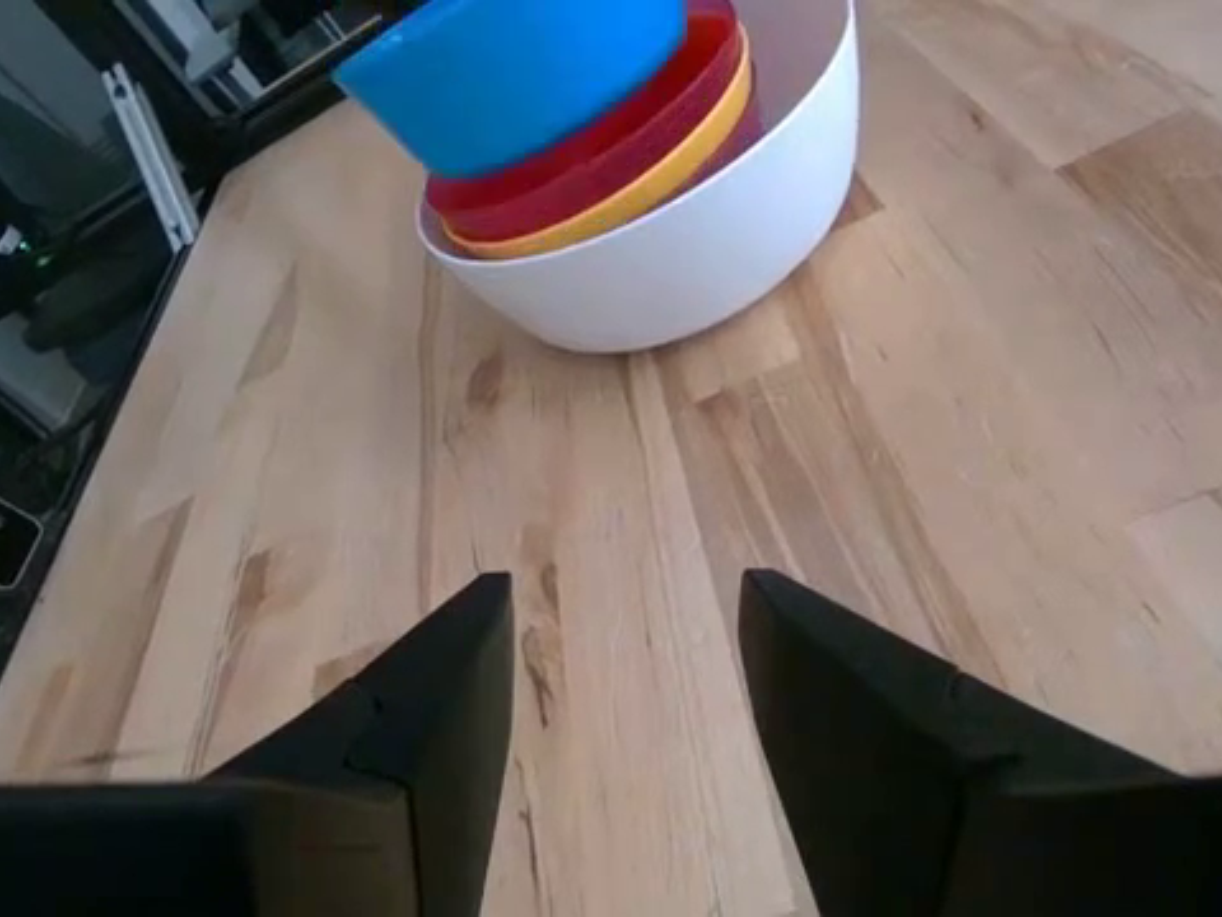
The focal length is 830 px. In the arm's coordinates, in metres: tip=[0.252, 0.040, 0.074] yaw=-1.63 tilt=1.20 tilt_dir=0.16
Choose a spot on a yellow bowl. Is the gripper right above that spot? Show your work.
Yellow bowl: pixel (630, 197)
Where the gripper would land: (829, 839)
Error right in the image ≈ -0.001 m
Error up in the image ≈ 0.158 m
Image right, in the arm's axes = (cos(yaw), sin(yaw)) = (cos(-1.63), sin(-1.63)) = (-0.059, -0.998)
Image up, in the arm's axes = (-sin(yaw), cos(yaw)) = (0.998, -0.059)
Move = error right * image right + error up * image up = -0.001 * (-0.059, -0.998) + 0.158 * (0.998, -0.059) = (0.158, -0.008) m
Target = tip + move = (0.252, 0.040) + (0.158, -0.008) = (0.410, 0.032) m
Distance to move = sqrt(0.158^2 + (-0.008)^2) = 0.158 m
Lined up (within 0.02 m)? 0.158 >= 0.02, so no
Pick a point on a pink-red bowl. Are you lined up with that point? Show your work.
Pink-red bowl: pixel (584, 149)
Where the gripper would land: (829, 839)
Error right in the image ≈ -0.009 m
Error up in the image ≈ 0.172 m
Image right, in the arm's axes = (cos(yaw), sin(yaw)) = (cos(-1.63), sin(-1.63)) = (-0.059, -0.998)
Image up, in the arm's axes = (-sin(yaw), cos(yaw)) = (0.998, -0.059)
Move = error right * image right + error up * image up = -0.009 * (-0.059, -0.998) + 0.172 * (0.998, -0.059) = (0.172, -0.001) m
Target = tip + move = (0.252, 0.040) + (0.172, -0.001) = (0.424, 0.039) m
Distance to move = sqrt(0.172^2 + (-0.001)^2) = 0.172 m
Lined up (within 0.02 m)? 0.172 >= 0.02, so no
